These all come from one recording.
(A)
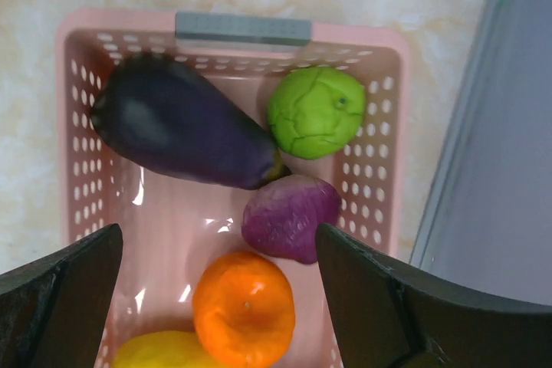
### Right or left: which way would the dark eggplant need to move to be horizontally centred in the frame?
right

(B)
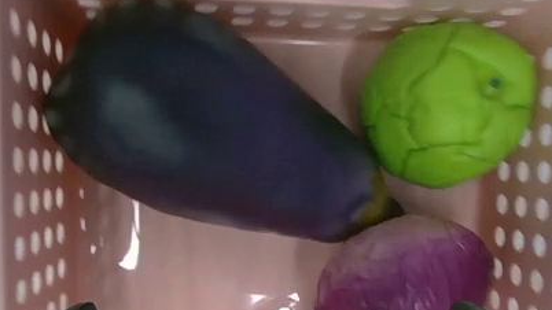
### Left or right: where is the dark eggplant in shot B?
left

